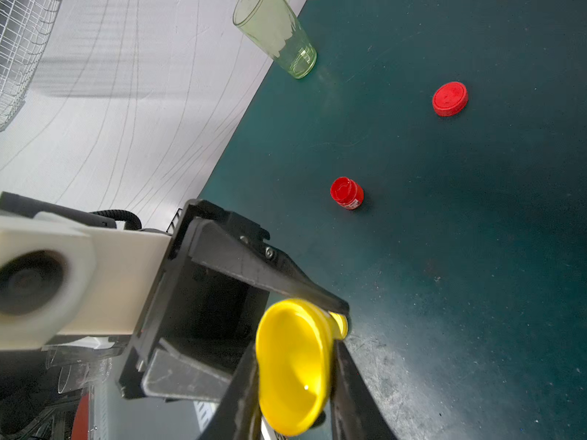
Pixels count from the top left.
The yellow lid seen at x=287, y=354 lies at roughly 3.4 inches from the camera.
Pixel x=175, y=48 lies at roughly 18.1 inches from the camera.
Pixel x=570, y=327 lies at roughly 7.4 inches from the camera.
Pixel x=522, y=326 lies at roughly 8.0 inches from the camera.
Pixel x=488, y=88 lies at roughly 10.4 inches from the camera.
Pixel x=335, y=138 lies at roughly 15.0 inches from the camera.
